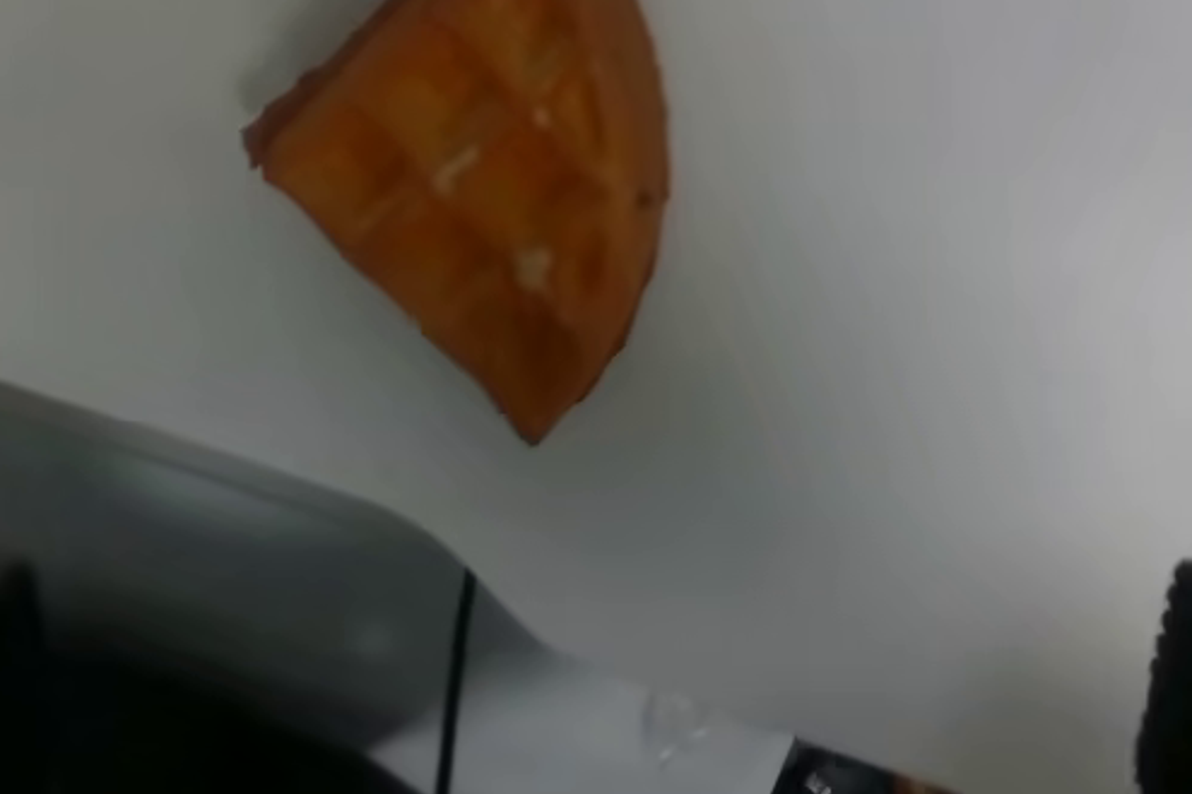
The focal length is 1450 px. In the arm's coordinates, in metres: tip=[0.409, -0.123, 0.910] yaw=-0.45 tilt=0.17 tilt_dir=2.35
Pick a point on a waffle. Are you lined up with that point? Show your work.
Waffle: pixel (478, 147)
Where the gripper would land: (728, 169)
Offset right in the image ≈ -0.043 m
Offset up in the image ≈ 0.013 m
Image right, in the arm's axes = (cos(yaw), sin(yaw)) = (cos(-0.45), sin(-0.45)) = (0.900, -0.435)
Image up, in the arm's axes = (-sin(yaw), cos(yaw)) = (0.435, 0.900)
Move = offset right * image right + offset up * image up = -0.043 * (0.900, -0.435) + 0.013 * (0.435, 0.900) = (-0.033, 0.030) m
Goal = tip + move = (0.409, -0.123) + (-0.033, 0.030) = (0.376, -0.093) m
Distance to move = sqrt((-0.033)^2 + 0.030^2) = 0.045 m
Lined up (within 0.02 m)? 0.045 >= 0.02, so no
